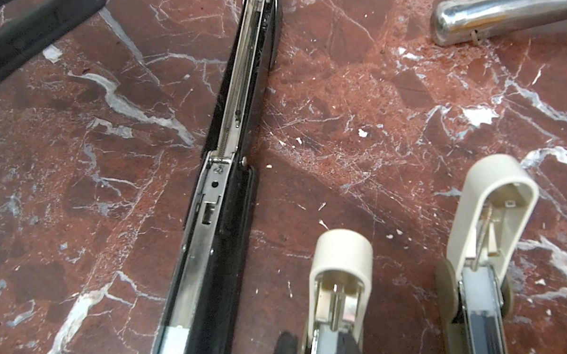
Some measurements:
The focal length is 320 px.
1. I'd like to know which is nearer the camera: pixel (180, 182) or the small cream stapler located at (341, 272).
the small cream stapler located at (341, 272)
2. In this picture, how far from the camera is the opened beige stapler located at (486, 292)?
14.2 cm
3. How far does pixel (174, 244) lie from the point of view of this shot?
19.9 cm
4. Which one is farther, camera-wise: pixel (112, 352) or pixel (468, 185)?
pixel (112, 352)
